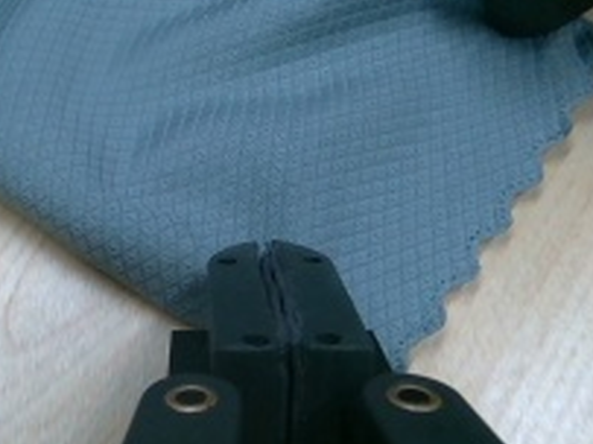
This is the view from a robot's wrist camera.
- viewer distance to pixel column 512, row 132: 13.3 centimetres
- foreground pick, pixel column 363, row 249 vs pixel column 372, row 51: Pixel column 363, row 249
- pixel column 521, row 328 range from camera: 12.3 centimetres
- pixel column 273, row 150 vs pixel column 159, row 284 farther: Pixel column 273, row 150
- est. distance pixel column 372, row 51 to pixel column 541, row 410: 8.0 centimetres
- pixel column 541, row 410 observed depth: 11.6 centimetres
